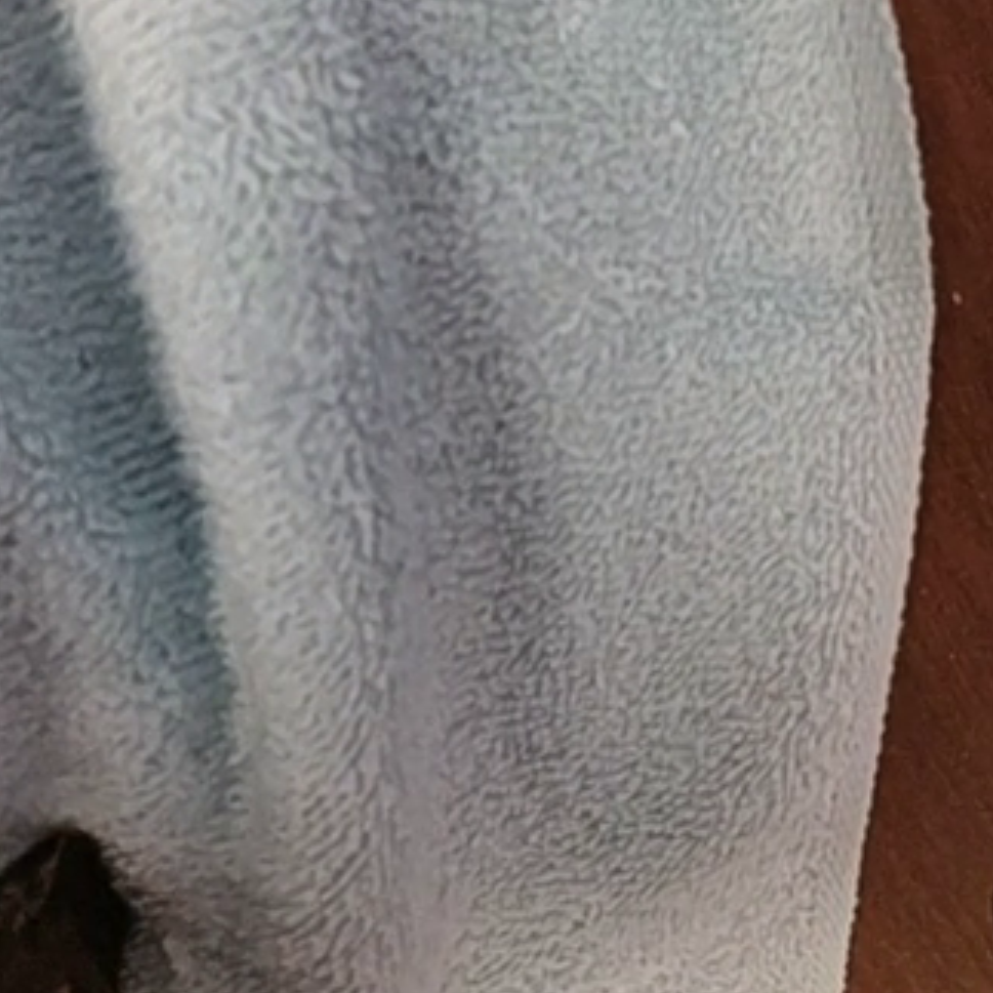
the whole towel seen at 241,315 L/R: left
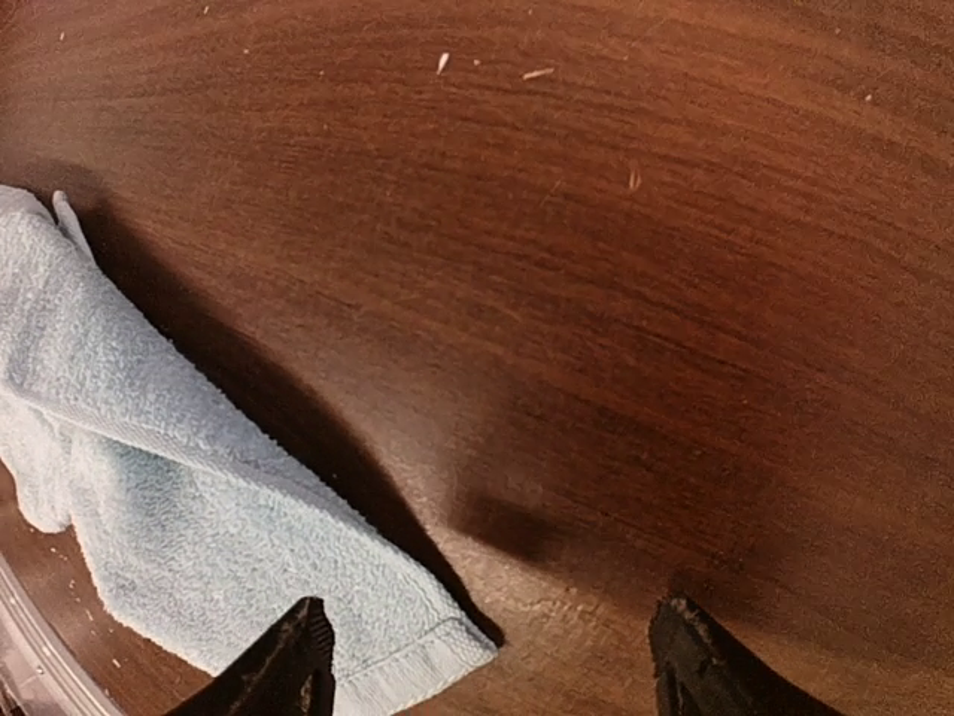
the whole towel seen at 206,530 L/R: left
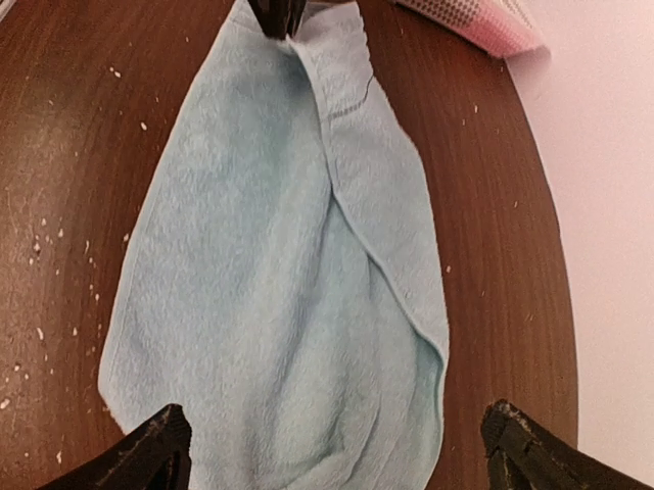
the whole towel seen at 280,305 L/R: left
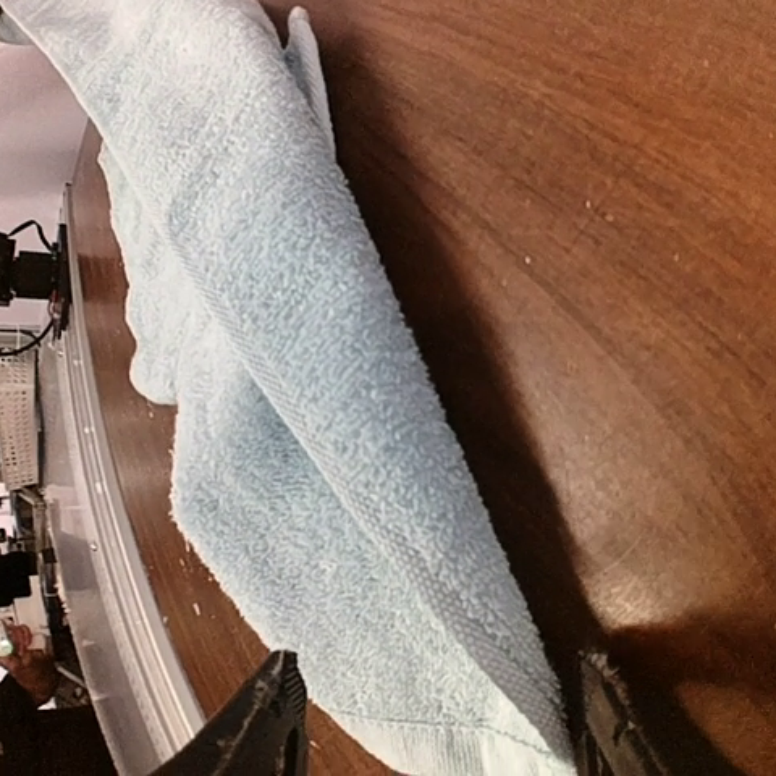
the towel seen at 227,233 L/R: left
